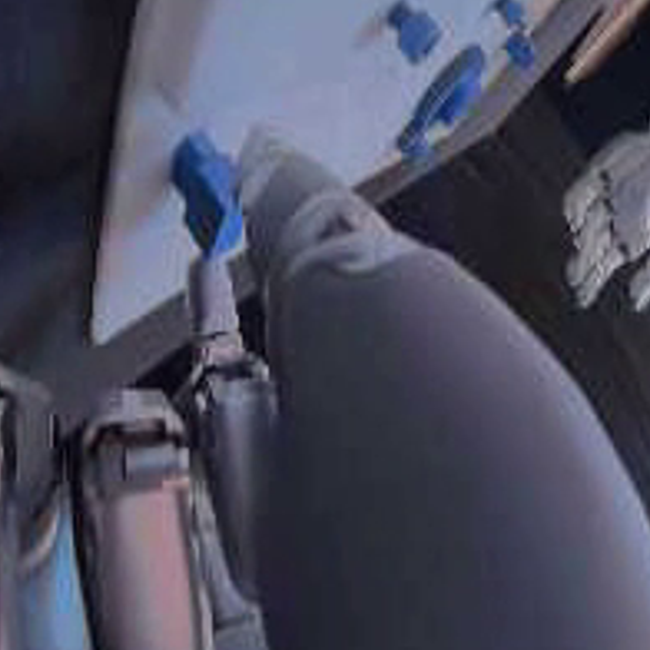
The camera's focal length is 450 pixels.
Question: Next: the point at (64, 363) or the point at (54, 197), which is closer to the camera?
Answer: point at (54, 197)

Question: does the point at (91, 233) sit closer to the lens than the point at (54, 124) does
Answer: No

Question: The point at (11, 220) and the point at (101, 194): which of them is farther from the lens?
Answer: point at (101, 194)

Question: What's the depth of the point at (608, 28) in this frame? [inches] Just the number.
Answer: 53.1

Question: I'm wondering how far the point at (11, 220) is from the point at (91, 233). [inches] Just the number.
Answer: 1.4

